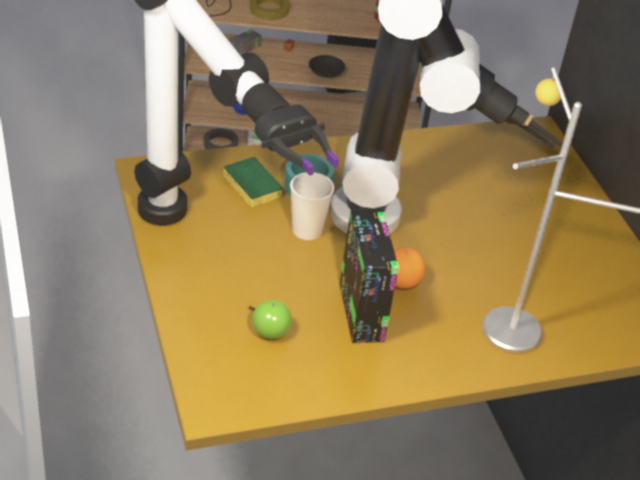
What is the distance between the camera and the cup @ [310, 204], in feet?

7.1 feet.

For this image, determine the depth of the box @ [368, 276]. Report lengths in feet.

6.4 feet.

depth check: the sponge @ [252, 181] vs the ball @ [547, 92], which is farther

The sponge.

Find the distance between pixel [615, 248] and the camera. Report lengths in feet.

7.6 feet.

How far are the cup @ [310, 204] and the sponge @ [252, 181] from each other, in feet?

0.6 feet.

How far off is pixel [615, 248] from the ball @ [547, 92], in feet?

1.9 feet.

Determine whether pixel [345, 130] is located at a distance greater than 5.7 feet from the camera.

Yes.

